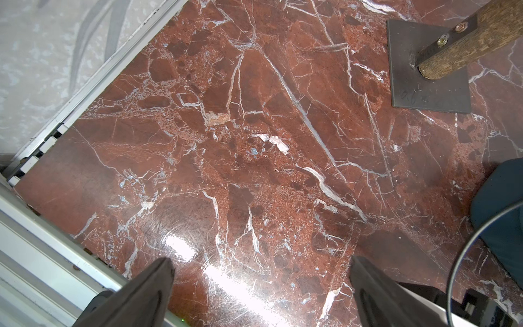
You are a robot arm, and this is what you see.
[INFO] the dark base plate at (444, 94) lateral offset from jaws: Right: 30.1 cm.
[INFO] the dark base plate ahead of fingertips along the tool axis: 25.1 cm.
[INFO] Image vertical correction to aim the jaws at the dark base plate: Up.
